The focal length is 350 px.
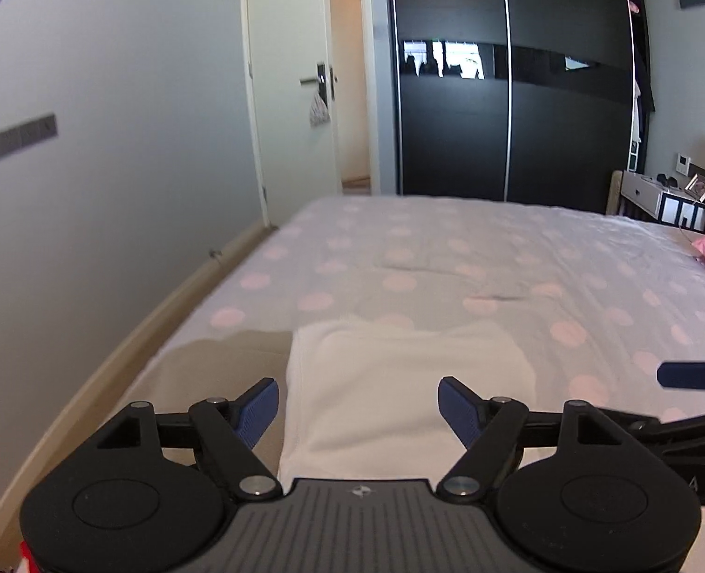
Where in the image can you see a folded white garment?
(396, 386)

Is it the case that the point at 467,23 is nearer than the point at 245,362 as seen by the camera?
No

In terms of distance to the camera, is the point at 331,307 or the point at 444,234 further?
the point at 444,234

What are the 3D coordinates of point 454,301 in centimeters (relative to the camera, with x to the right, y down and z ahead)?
(19.8, 2.8, 65.8)

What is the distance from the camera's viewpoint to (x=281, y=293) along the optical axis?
0.727 meters

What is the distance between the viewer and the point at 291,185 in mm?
2069

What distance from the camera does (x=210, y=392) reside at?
0.378 metres

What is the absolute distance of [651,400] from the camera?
37.9 cm

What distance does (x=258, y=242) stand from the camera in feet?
7.275

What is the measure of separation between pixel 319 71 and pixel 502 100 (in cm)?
105.8

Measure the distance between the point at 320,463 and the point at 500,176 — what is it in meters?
2.073

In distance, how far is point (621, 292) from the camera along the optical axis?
2.119 ft

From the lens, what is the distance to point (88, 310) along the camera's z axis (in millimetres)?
1109

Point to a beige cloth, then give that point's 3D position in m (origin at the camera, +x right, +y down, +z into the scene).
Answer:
(228, 363), at (-0.158, 0.096, 0.418)

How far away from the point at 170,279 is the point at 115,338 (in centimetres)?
43.5

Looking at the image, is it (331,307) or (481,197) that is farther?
(481,197)

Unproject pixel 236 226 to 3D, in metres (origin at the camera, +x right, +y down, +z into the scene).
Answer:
(-0.719, -0.377, 2.063)

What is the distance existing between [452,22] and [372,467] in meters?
2.183

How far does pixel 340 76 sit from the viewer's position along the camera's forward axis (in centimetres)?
183.9
